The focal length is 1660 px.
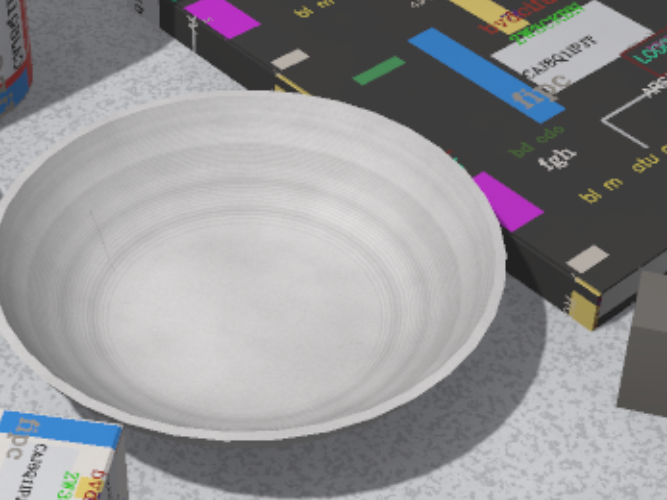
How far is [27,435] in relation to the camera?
371mm

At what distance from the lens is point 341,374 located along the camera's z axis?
47.1cm

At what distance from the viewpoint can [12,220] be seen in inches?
18.87

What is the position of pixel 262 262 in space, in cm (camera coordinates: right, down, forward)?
(-2.2, 0.4, 50.5)

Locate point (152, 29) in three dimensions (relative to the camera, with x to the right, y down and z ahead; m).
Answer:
(-0.066, -0.081, 0.604)

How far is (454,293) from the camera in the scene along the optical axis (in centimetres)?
47.8

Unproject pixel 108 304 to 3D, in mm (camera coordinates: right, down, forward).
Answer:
(-66, 16, 488)

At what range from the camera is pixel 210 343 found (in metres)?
0.48

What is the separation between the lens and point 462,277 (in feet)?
1.57

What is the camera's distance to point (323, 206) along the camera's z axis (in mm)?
518

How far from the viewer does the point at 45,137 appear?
55.4cm

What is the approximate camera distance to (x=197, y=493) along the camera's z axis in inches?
17.40
